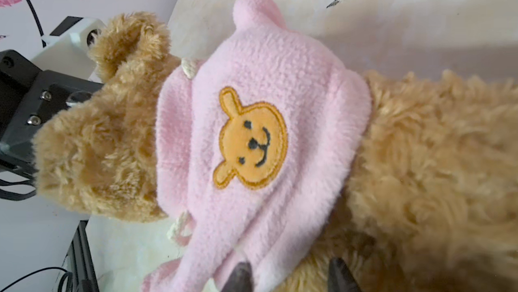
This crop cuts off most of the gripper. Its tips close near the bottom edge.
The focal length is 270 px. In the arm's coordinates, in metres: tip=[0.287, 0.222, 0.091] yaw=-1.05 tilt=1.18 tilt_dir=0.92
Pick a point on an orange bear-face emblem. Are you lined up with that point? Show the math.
Orange bear-face emblem: at (250, 139)
Going straight down, the gripper lands at: (295, 274)
Offset right in the image: about 0.001 m
Offset up in the image: about 0.042 m
Image right, in the arm's axes = (cos(yaw), sin(yaw)) = (cos(-1.05), sin(-1.05)) = (0.498, -0.867)
Image up, in the arm's axes = (-sin(yaw), cos(yaw)) = (0.867, 0.498)
Move = offset right * image right + offset up * image up = 0.001 * (0.498, -0.867) + 0.042 * (0.867, 0.498) = (0.037, 0.020) m
New position = tip + move = (0.287, 0.222) + (0.037, 0.020) = (0.324, 0.242) m
Length of the move = sqrt(0.037^2 + 0.020^2) = 0.042 m
Lined up (within 0.02 m)? 0.042 >= 0.02, so no
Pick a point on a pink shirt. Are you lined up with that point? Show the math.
Pink shirt: at (246, 224)
Going straight down, the gripper lands at: (295, 274)
Offset right in the image: about -0.009 m
Offset up in the image: about 0.015 m
Image right, in the arm's axes = (cos(yaw), sin(yaw)) = (cos(-1.05), sin(-1.05)) = (0.498, -0.867)
Image up, in the arm's axes = (-sin(yaw), cos(yaw)) = (0.867, 0.498)
Move = offset right * image right + offset up * image up = -0.009 * (0.498, -0.867) + 0.015 * (0.867, 0.498) = (0.009, 0.015) m
New position = tip + move = (0.287, 0.222) + (0.009, 0.015) = (0.296, 0.237) m
Length of the move = sqrt(0.009^2 + 0.015^2) = 0.017 m
Lined up (within 0.02 m)? 0.017 < 0.02, so yes
